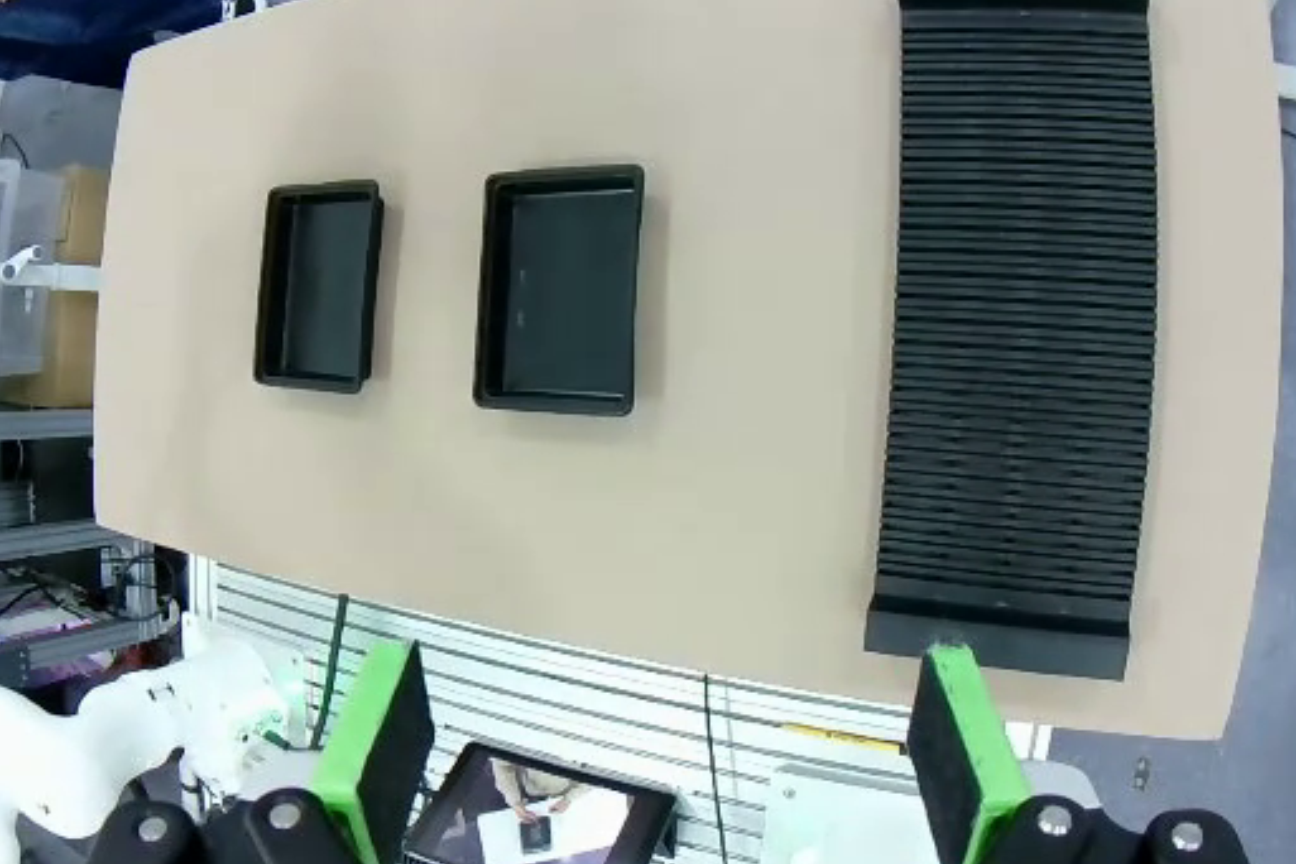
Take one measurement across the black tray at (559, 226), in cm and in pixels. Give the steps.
True size ≈ 12.7 cm
Opposite edges: (482, 284), (636, 292)
Size in pixels = √((636 - 482)² + (292 - 284)²) = 154 px
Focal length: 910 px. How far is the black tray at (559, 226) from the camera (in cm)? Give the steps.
Depth = focal length · true size / size in pixels = 910 · 12.7 / 154 = 75.0 cm
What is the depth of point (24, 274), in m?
1.588
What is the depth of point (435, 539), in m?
0.773
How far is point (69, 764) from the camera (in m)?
0.705
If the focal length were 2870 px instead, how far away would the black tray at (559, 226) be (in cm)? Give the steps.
Depth = focal length · true size / size in pixels = 2870 · 12.7 / 154 = 236.7 cm
